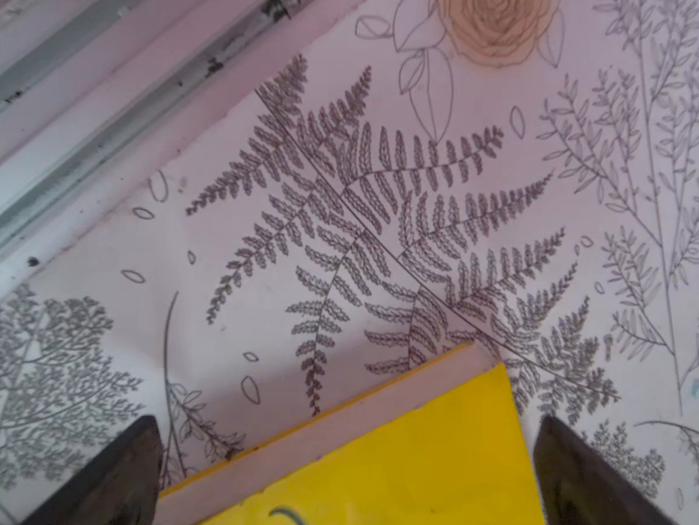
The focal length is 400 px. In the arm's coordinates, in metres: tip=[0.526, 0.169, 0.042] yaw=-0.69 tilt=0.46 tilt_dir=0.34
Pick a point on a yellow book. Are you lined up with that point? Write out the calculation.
Yellow book: at (429, 484)
Going straight down, the gripper lands at: (324, 386)
Offset right in the image ≈ 0.031 m
Offset up in the image ≈ -0.029 m
Image right, in the arm's axes = (cos(yaw), sin(yaw)) = (cos(-0.69), sin(-0.69)) = (0.771, -0.637)
Image up, in the arm's axes = (-sin(yaw), cos(yaw)) = (0.637, 0.771)
Move = offset right × image right + offset up × image up = 0.031 × (0.771, -0.637) + (-0.029) × (0.637, 0.771) = (0.005, -0.042) m
New position = tip + move = (0.526, 0.169) + (0.005, -0.042) = (0.531, 0.127) m
Length of the move = √(0.005² + (-0.042)²) = 0.042 m
Lined up (within 0.02 m)? 0.042 ≥ 0.02, so no
